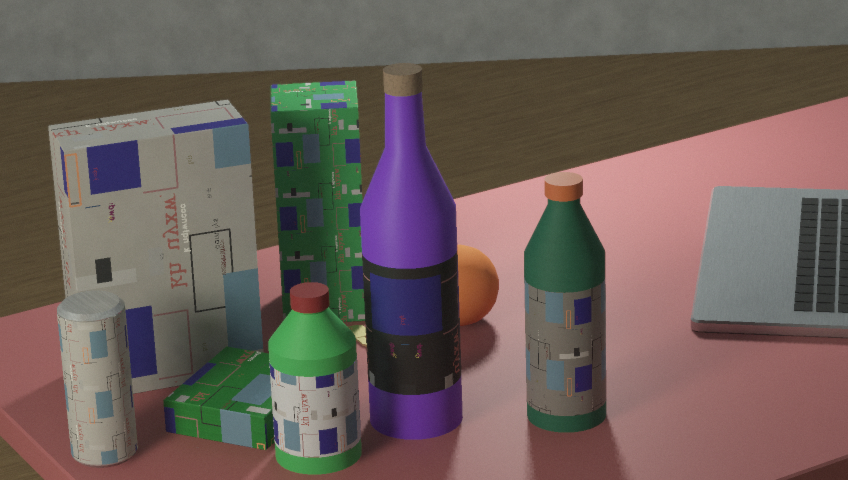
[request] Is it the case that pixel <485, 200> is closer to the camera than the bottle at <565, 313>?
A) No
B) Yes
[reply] A
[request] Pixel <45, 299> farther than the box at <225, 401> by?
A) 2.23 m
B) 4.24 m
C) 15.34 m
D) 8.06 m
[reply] A
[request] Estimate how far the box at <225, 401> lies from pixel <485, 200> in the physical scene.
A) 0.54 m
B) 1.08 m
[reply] A
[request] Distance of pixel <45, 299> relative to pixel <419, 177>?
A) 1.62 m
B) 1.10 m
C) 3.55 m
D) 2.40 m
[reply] D
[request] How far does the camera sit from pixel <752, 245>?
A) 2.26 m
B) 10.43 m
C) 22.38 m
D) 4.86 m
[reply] A
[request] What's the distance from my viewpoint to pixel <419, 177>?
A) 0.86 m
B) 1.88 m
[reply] B
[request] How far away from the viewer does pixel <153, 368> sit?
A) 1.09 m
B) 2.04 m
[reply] B
